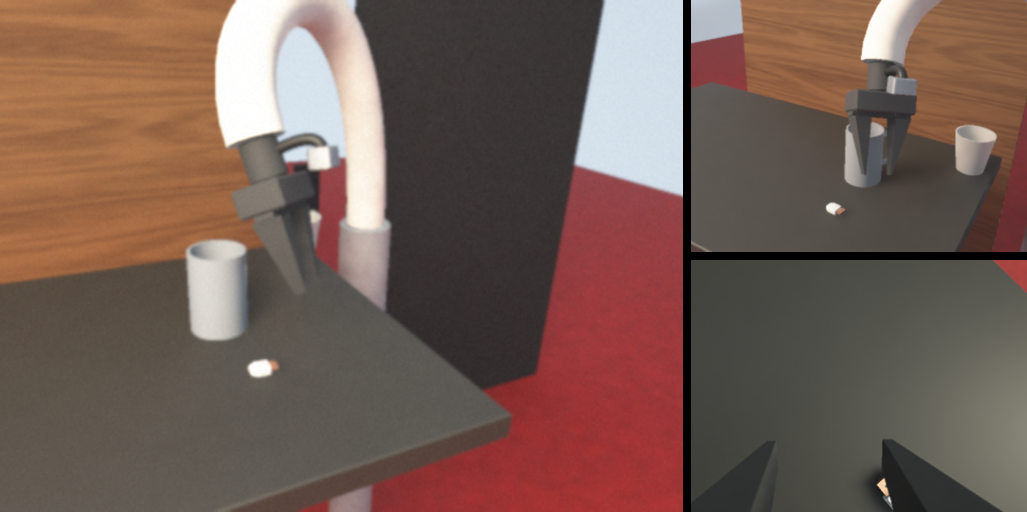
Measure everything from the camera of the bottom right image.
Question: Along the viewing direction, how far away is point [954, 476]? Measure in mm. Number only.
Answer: 226

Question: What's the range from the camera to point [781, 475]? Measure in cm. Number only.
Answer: 19.7

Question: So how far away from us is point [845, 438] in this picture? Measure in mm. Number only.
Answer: 210

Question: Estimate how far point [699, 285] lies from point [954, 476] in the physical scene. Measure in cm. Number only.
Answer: 20.0

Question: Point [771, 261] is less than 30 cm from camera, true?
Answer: Yep

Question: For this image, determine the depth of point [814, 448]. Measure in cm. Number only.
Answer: 20.4

